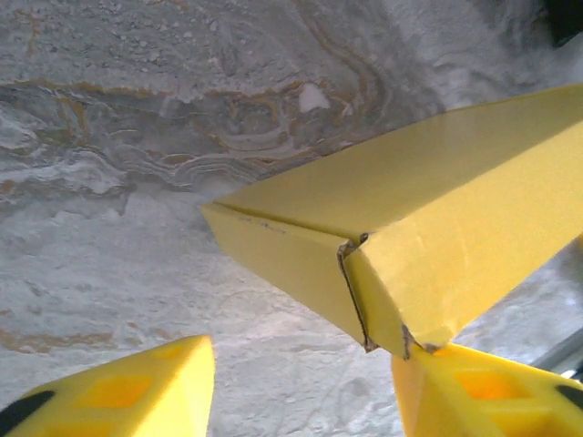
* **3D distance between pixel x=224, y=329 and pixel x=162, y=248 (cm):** 6.4
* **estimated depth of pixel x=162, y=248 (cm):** 20.3
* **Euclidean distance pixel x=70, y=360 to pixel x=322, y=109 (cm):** 20.7
